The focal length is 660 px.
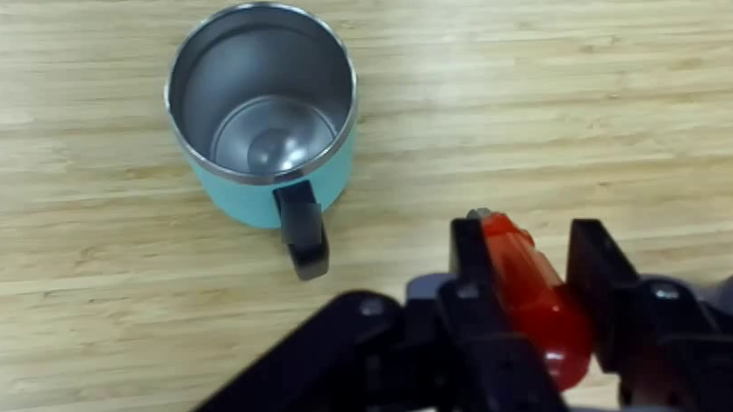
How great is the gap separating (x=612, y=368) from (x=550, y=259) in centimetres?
26.7

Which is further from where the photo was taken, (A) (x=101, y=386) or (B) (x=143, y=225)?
(B) (x=143, y=225)

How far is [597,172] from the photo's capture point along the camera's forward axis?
16.45 inches

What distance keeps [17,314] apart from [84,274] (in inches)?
1.51

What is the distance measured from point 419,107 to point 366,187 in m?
0.064

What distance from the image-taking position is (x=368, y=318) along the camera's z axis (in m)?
0.117

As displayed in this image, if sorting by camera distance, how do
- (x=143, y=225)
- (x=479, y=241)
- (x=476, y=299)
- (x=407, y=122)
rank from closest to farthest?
(x=476, y=299) < (x=479, y=241) < (x=143, y=225) < (x=407, y=122)

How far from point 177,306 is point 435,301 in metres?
0.281

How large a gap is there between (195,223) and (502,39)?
23.2 centimetres

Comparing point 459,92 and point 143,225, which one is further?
point 459,92

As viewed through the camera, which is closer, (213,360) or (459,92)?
(213,360)

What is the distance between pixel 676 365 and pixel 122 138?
1.210ft

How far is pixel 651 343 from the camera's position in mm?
115

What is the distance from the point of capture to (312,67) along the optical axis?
36.1 centimetres

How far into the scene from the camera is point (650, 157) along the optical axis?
0.422 m

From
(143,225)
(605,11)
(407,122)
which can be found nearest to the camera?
(143,225)

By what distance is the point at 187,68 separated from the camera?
32.4cm

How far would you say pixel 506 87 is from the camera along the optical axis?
43.0 centimetres

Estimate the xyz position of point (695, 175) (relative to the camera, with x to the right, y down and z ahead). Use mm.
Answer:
(216, -20, 420)

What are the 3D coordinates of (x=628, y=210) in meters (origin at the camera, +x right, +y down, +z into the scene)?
(0.167, 0.003, 0.412)

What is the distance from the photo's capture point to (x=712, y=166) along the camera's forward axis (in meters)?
0.422

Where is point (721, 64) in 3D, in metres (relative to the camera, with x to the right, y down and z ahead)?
(0.248, -0.099, 0.442)

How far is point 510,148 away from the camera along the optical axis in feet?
1.374
